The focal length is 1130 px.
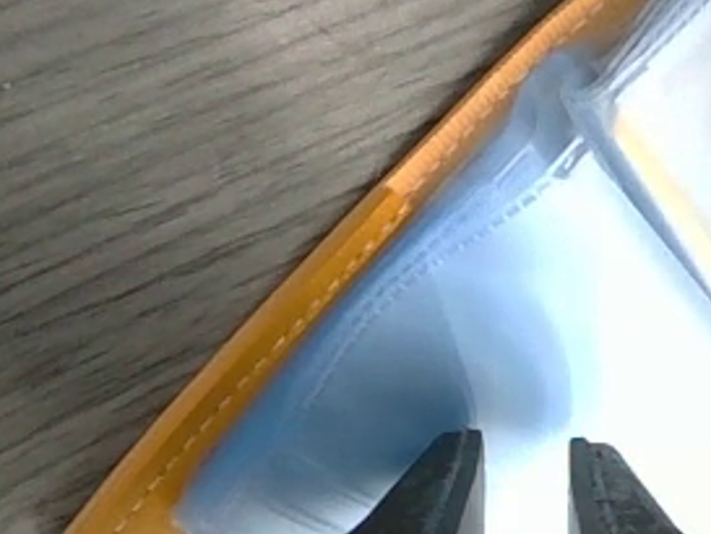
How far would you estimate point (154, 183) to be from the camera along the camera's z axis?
0.120 m

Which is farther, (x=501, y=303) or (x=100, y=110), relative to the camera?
(x=501, y=303)

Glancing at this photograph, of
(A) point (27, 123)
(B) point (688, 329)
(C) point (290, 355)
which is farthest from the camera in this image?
(B) point (688, 329)

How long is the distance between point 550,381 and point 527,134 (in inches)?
1.40

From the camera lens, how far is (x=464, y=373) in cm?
14.1

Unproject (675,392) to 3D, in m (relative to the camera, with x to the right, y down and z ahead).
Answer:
(0.046, 0.018, 0.158)

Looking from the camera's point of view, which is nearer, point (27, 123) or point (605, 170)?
point (27, 123)

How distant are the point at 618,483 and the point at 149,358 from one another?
0.053 m

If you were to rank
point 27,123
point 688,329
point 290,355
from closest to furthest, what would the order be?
point 27,123 < point 290,355 < point 688,329

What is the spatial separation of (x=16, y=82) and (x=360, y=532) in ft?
0.171

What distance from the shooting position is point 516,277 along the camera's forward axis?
13.7 cm

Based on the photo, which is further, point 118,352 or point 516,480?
point 516,480

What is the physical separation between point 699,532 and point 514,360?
58 millimetres

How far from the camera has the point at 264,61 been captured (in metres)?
0.120

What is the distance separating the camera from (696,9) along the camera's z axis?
130 millimetres

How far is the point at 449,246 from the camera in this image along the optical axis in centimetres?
13.1

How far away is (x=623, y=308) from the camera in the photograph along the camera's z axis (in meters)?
0.146

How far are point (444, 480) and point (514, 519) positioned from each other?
39 mm

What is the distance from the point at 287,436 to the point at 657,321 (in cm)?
5.3

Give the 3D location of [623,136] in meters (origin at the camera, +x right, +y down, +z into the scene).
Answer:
(0.032, -0.016, 0.132)

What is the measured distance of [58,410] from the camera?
126mm

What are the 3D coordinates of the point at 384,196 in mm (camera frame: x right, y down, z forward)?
(4, -8, 131)

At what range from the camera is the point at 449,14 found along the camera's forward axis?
0.128m
